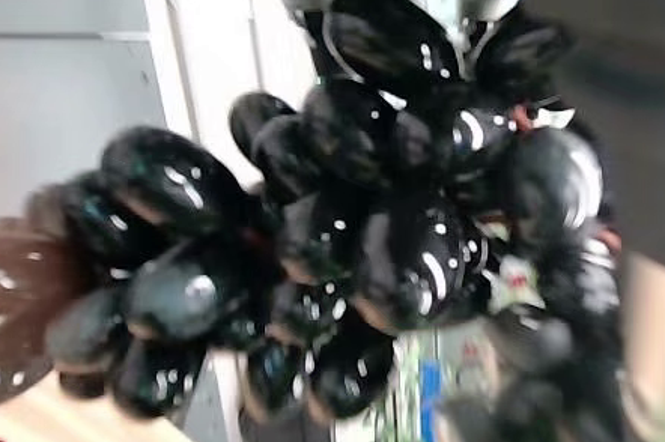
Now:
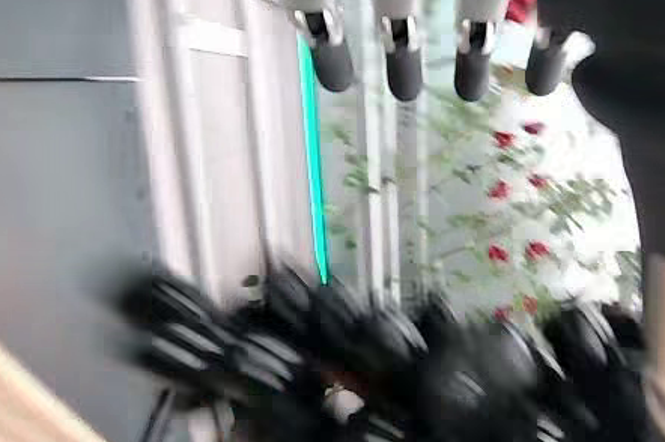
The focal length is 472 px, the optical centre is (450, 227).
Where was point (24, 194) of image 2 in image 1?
[43, 155]
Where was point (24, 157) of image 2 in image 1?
[41, 116]
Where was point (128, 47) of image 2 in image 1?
[137, 2]
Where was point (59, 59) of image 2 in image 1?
[69, 14]
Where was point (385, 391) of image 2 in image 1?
moved
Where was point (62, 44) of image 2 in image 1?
out of view
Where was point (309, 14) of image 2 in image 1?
on the gripper
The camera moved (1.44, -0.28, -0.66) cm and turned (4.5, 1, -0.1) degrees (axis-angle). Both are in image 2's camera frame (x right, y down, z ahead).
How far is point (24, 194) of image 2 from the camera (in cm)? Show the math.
In image 1: (43, 155)
Lens distortion: small
With the camera's turn undone = (43, 155) rotated by (-4.5, -1, 0.1) degrees = (32, 191)
Disparity in x = 32 - 24 = 8 px, too small to triangulate
Depth ≈ 47.6 cm
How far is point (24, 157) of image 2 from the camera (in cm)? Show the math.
In image 1: (41, 116)
Lens distortion: small
With the camera's turn undone = (41, 116) rotated by (-4.5, -1, 0.1) degrees = (33, 152)
Disparity in x = 33 - 24 = 9 px, too small to triangulate
Depth ≈ 47.9 cm
